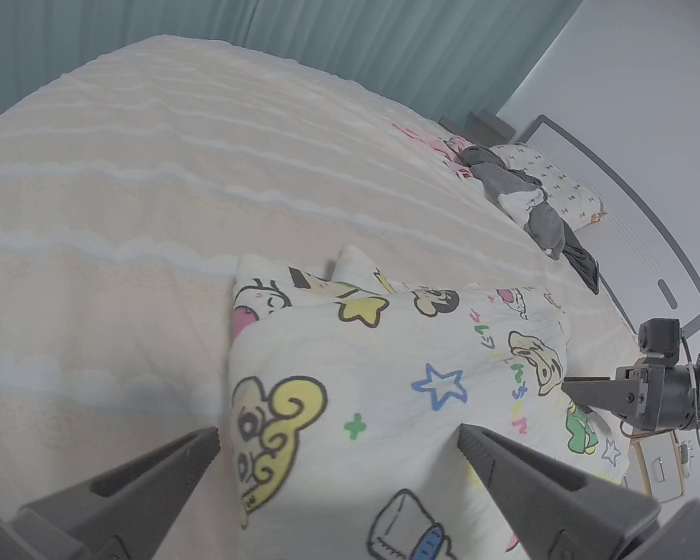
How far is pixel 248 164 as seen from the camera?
0.212 meters

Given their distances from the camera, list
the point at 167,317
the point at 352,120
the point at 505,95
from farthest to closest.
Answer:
the point at 505,95 > the point at 352,120 > the point at 167,317

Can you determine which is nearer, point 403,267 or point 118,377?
point 118,377

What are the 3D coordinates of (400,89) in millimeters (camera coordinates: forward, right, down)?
(1303, 302, -1106)

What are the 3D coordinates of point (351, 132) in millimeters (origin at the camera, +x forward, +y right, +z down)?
(403, 5, -248)

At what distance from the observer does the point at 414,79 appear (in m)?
1.267

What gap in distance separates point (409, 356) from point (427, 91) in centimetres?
178.5

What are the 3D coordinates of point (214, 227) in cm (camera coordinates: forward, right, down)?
(14.9, -8.5, -3.5)

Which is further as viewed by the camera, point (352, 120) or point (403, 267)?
point (352, 120)

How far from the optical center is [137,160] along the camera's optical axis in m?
0.155

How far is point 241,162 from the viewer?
0.209 meters

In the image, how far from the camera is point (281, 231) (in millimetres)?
174

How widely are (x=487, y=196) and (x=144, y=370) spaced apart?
2.134 feet

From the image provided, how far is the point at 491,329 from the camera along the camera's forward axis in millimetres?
143

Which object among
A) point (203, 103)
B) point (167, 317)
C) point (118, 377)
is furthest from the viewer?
point (203, 103)

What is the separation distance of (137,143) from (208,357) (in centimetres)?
20.8

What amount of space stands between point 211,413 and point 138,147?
0.223 metres

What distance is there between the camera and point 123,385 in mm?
75

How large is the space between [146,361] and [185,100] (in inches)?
13.44

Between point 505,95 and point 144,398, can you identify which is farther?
point 505,95

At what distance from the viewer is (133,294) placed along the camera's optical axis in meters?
0.100

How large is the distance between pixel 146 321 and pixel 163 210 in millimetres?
81

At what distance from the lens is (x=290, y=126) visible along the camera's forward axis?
31.3cm
